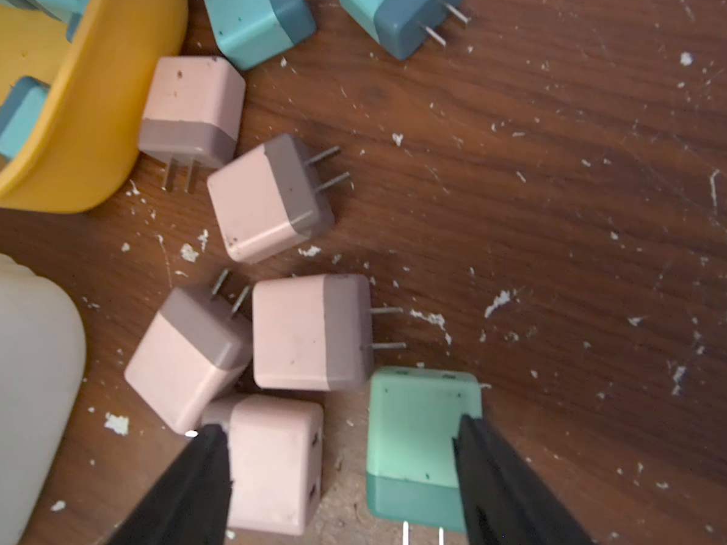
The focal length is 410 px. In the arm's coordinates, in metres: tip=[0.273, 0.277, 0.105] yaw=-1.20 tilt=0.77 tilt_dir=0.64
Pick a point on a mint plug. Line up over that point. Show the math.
Mint plug: at (417, 435)
Where the gripper would land: (374, 403)
Error right in the image ≈ 0.015 m
Error up in the image ≈ -0.009 m
Image right, in the arm's axes = (cos(yaw), sin(yaw)) = (cos(-1.20), sin(-1.20)) = (0.362, -0.932)
Image up, in the arm's axes = (-sin(yaw), cos(yaw)) = (0.932, 0.362)
Move = error right * image right + error up * image up = 0.015 * (0.362, -0.932) + (-0.009) * (0.932, 0.362) = (-0.003, -0.017) m
Goal = tip + move = (0.273, 0.277) + (-0.003, -0.017) = (0.270, 0.260) m
Distance to move = sqrt((-0.003)^2 + (-0.017)^2) = 0.017 m
Lined up to begin with (within 0.02 m)? 0.017 < 0.02, so yes
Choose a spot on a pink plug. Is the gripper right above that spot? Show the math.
Pink plug: at (277, 459)
Where the gripper would land: (374, 403)
Error right in the image ≈ -0.039 m
Error up in the image ≈ -0.021 m
Image right, in the arm's axes = (cos(yaw), sin(yaw)) = (cos(-1.20), sin(-1.20)) = (0.362, -0.932)
Image up, in the arm's axes = (-sin(yaw), cos(yaw)) = (0.932, 0.362)
Move = error right * image right + error up * image up = -0.039 * (0.362, -0.932) + (-0.021) * (0.932, 0.362) = (-0.034, 0.029) m
Goal = tip + move = (0.273, 0.277) + (-0.034, 0.029) = (0.239, 0.306) m
Distance to move = sqrt((-0.034)^2 + 0.029^2) = 0.045 m
Lined up (within 0.02 m)? 0.045 >= 0.02, so no
